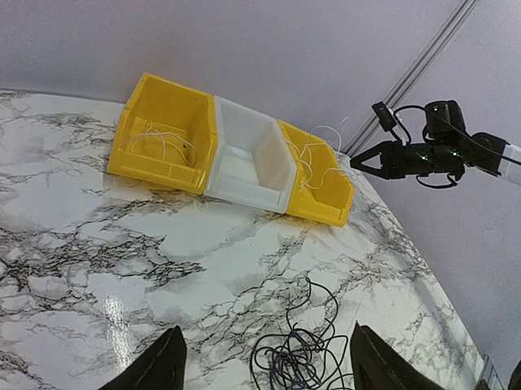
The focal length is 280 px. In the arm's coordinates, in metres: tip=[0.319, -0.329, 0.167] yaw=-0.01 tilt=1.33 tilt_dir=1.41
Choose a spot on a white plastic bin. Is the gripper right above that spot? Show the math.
White plastic bin: at (254, 168)
Where the gripper would land: (172, 389)
Gap right in the picture ~ 0.065 m
Gap up in the picture ~ 0.359 m
Picture right, in the arm's axes = (cos(yaw), sin(yaw)) = (cos(-0.01), sin(-0.01)) = (1.000, -0.010)
Picture up, in the arm's axes = (-sin(yaw), cos(yaw)) = (0.010, 1.000)
Move = gap right * picture right + gap up * picture up = 0.065 * (1.000, -0.010) + 0.359 * (0.010, 1.000) = (0.069, 0.358) m
New position = tip + move = (0.319, -0.329) + (0.069, 0.358) = (0.388, 0.029) m
Length of the move = sqrt(0.069**2 + 0.358**2) = 0.365 m
Lined up (within 0.02 m)? 0.365 >= 0.02, so no
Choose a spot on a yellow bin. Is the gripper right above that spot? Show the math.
Yellow bin: at (164, 110)
Where the gripper would land: (172, 389)
Gap right in the picture ~ -0.116 m
Gap up in the picture ~ 0.368 m
Picture right, in the arm's axes = (cos(yaw), sin(yaw)) = (cos(-0.01), sin(-0.01)) = (1.000, -0.010)
Picture up, in the arm's axes = (-sin(yaw), cos(yaw)) = (0.010, 1.000)
Move = gap right * picture right + gap up * picture up = -0.116 * (1.000, -0.010) + 0.368 * (0.010, 1.000) = (-0.112, 0.369) m
New position = tip + move = (0.319, -0.329) + (-0.112, 0.369) = (0.207, 0.040) m
Length of the move = sqrt((-0.112)**2 + 0.369**2) = 0.386 m
Lined up (within 0.02 m)? 0.386 >= 0.02, so no
